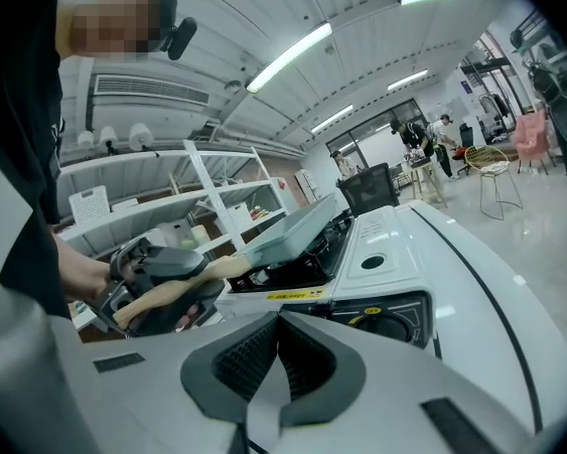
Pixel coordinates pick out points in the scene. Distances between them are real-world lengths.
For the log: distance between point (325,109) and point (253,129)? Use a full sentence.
The segment joining point (325,109) and point (253,129) has a length of 174.3 cm.

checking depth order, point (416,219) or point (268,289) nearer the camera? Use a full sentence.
Of point (268,289) and point (416,219), the one nearer the lens is point (268,289).

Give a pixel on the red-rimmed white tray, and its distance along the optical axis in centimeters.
This image doesn't seem to have a red-rimmed white tray in it.

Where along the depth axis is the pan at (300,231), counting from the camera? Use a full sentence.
The range from the camera to the pan at (300,231) is 21.1 cm.

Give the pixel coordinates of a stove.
(381,251)

